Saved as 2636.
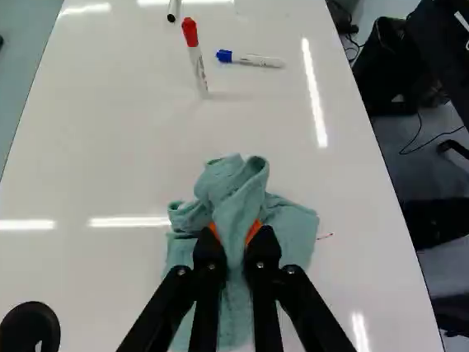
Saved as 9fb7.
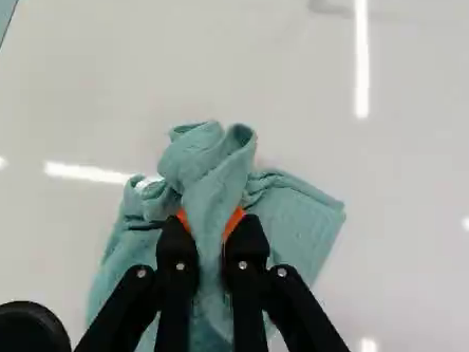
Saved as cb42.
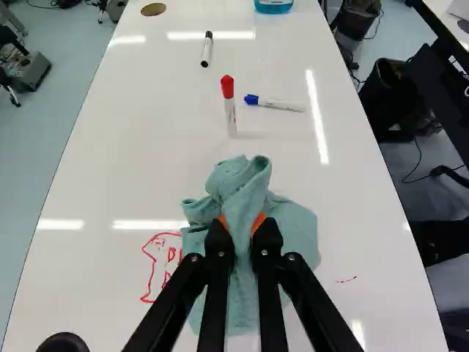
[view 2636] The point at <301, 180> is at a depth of twenty-nine centimetres.
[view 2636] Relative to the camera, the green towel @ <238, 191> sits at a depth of fourteen centimetres.
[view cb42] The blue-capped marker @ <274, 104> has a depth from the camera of thirty-six centimetres.
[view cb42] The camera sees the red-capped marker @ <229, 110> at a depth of twenty-eight centimetres.
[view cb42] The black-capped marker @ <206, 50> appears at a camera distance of forty-two centimetres.
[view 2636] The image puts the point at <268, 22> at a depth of forty-two centimetres.
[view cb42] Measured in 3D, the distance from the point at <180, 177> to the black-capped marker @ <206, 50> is thirty-three centimetres.
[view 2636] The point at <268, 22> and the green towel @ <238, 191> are forty-four centimetres apart.
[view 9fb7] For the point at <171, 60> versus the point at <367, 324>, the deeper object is the point at <171, 60>.
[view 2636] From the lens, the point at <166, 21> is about forty-three centimetres away.
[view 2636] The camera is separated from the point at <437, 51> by fifty-eight centimetres.
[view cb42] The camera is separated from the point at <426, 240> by seventy-seven centimetres.
